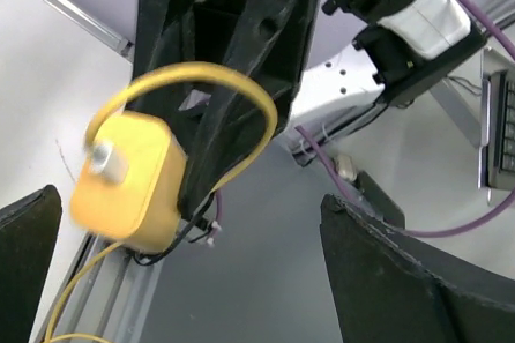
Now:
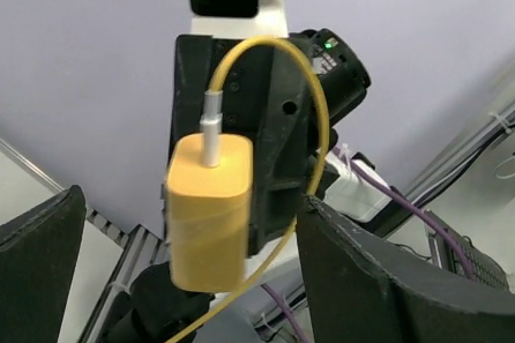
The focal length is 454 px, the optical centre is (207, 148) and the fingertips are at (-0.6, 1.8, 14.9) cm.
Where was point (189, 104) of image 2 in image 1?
[154, 6]
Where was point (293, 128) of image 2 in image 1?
[273, 48]
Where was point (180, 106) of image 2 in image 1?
[144, 7]
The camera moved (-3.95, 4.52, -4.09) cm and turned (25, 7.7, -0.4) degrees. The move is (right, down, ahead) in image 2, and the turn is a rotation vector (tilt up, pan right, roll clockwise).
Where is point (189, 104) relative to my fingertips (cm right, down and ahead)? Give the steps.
In image 1: (154, 6)
Lens distortion: small
Without the rotation = (154, 6) rotated by (-25, -7.7, 0.4) degrees = (93, 208)
Parallax in y = 208 - 104 = 104 px
Pixels from centre = 208 - 148 = 60 px
Depth = (focal length × move down - pixels from centre × move ahead) / parallax = (454 × 4.52 - 60 × (-4.09)) / 104 = (2052.08 - (-245.4)) / 104 = 2297.48 / 104 = 22.1 cm
Right of the camera = (x - centre x) × depth / focal length = (189 - 207) × 22.1 / 454 = -0.9 cm
Down from the camera = (y - centre y) × depth / focal length = (104 - 148) × 22.1 / 454 = -2.1 cm
From the fingertips = (right, down, depth) - fingertips = (-0.9, -2.1, 22.1) - (-0.6, 1.8, 14.9) = (-0.3, -3.9, 7.2) cm
Is that point where the fingertips would close? no
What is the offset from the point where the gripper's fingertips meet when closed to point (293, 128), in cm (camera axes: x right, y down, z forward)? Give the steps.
In image 1: (273, 48)
Lens distortion: small
Without the rotation = (273, 48) rotated by (-25, -7.7, 0.4) degrees = (211, 250)
Parallax in y = 250 - 128 = 122 px
Pixels from centre = 250 - 148 = 102 px
Depth = (focal length × move down - pixels from centre × move ahead) / parallax = (454 × 4.52 - 102 × (-4.09)) / 122 = (2052.08 - (-417.18)) / 122 = 2469.26 / 122 = 20.2 cm
Right of the camera = (x - centre x) × depth / focal length = (293 - 207) × 20.2 / 454 = 3.8 cm
Down from the camera = (y - centre y) × depth / focal length = (128 - 148) × 20.2 / 454 = -0.9 cm
From the fingertips = (right, down, depth) - fingertips = (3.8, -0.9, 20.2) - (-0.6, 1.8, 14.9) = (4.4, -2.7, 5.3) cm
Is that point where the fingertips would close? no
